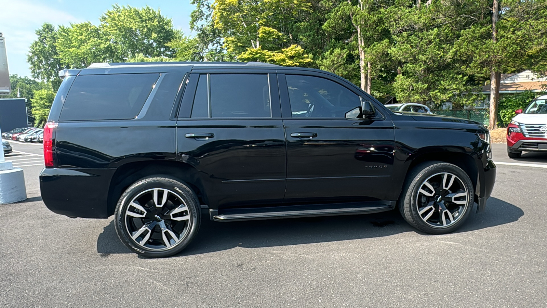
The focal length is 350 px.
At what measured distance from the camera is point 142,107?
3.54m

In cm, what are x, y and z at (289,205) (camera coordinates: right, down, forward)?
(18, 56, 380)

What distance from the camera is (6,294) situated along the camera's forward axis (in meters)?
2.85

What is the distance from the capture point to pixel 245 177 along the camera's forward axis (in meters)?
3.60

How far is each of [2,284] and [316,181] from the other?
9.84 ft

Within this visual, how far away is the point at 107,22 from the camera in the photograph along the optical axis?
189ft

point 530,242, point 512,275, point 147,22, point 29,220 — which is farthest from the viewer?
point 147,22

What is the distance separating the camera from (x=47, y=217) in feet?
16.5

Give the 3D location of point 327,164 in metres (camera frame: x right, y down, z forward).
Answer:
(0.57, 0.11, 3.70)

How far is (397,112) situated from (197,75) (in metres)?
2.46

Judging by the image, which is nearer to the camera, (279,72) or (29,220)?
(279,72)

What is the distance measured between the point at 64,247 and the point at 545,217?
229 inches

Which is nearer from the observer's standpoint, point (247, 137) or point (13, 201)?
point (247, 137)

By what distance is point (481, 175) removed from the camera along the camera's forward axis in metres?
4.07

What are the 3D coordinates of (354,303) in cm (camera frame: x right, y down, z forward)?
(60, 111, 261)

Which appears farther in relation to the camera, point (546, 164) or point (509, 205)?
point (546, 164)

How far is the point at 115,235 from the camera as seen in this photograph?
4.16 m

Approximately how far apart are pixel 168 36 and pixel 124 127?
2406 inches

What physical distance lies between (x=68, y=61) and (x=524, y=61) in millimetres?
65620

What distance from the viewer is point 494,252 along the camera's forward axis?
3.43m

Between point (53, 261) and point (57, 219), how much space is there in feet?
5.56

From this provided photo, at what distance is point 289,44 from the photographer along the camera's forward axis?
1193 inches

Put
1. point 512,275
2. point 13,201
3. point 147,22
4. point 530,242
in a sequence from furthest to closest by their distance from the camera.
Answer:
point 147,22, point 13,201, point 530,242, point 512,275
